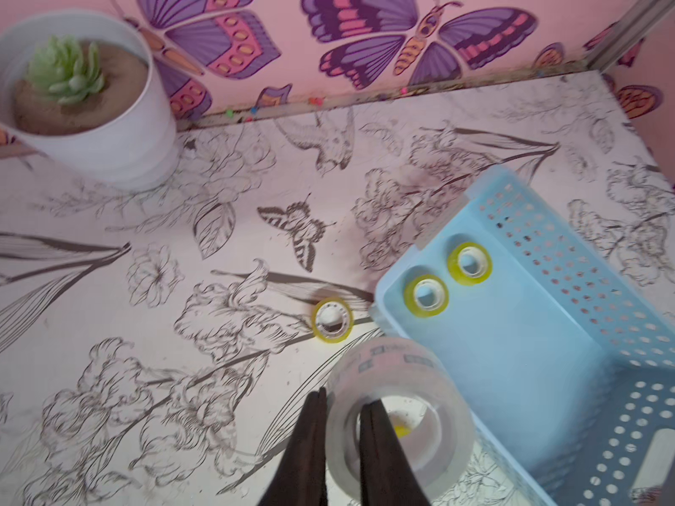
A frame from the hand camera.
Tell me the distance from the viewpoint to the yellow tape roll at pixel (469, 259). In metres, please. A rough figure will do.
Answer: 0.36
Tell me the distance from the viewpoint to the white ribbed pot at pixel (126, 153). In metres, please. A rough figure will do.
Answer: 0.25
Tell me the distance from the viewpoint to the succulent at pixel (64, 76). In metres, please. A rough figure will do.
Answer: 0.23
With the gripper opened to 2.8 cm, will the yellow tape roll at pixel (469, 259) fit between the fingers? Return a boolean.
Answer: False
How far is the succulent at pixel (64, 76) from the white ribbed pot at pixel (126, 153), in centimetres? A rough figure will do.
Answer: 7
